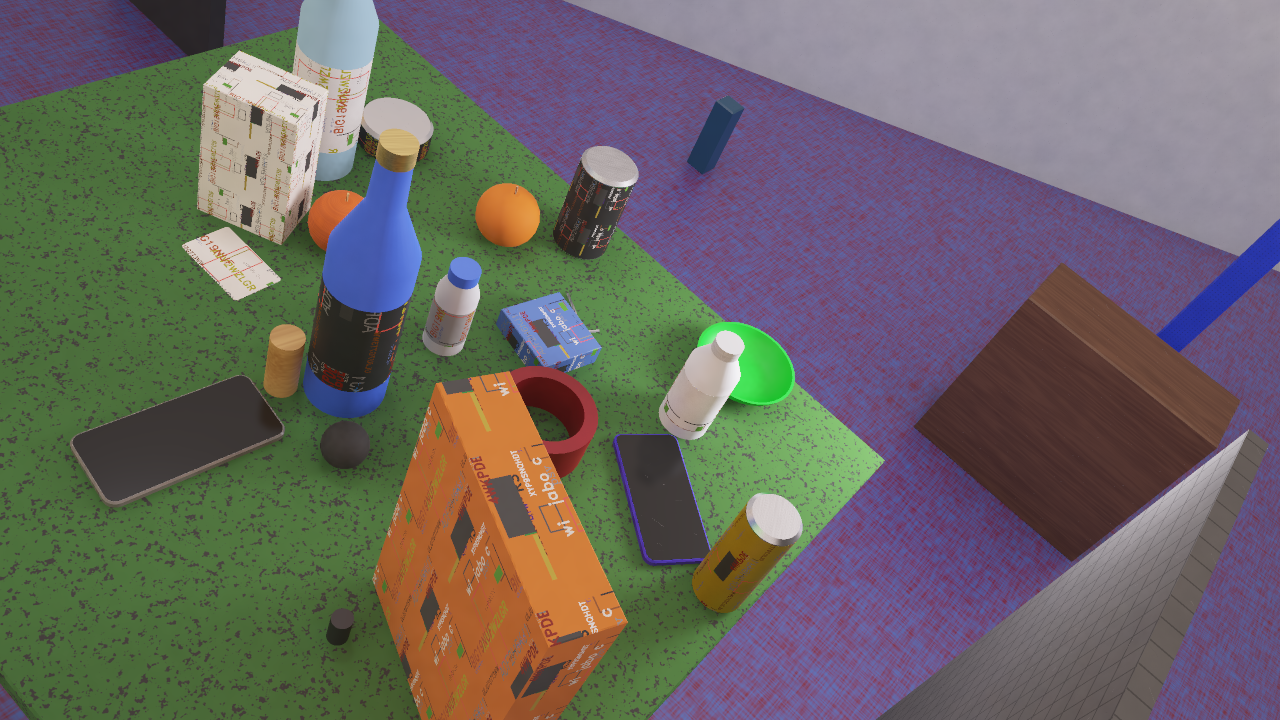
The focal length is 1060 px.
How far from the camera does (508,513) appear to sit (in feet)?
2.14

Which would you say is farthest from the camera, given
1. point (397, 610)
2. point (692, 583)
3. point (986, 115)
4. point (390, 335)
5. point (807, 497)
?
point (986, 115)

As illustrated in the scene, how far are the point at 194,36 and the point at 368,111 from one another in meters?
1.63

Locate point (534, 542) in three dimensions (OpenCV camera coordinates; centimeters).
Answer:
(-6.4, 11.1, 64.5)

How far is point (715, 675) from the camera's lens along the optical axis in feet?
6.64

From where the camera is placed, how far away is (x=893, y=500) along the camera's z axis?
8.125 feet

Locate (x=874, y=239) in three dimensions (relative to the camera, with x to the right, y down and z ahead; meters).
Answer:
(0.691, -0.355, 3.123)

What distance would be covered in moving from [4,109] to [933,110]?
9.833 ft

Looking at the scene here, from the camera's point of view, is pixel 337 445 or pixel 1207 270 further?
pixel 1207 270

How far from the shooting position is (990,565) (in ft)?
8.04

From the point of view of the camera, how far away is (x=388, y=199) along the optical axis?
81.4cm

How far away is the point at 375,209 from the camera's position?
2.698 ft

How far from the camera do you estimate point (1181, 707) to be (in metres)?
2.37

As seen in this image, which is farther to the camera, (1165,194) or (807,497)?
(1165,194)

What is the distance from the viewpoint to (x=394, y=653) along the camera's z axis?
33.71 inches

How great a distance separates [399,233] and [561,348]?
0.29 metres

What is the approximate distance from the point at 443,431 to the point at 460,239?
521 millimetres

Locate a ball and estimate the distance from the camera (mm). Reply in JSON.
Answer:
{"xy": [345, 444], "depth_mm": 918}
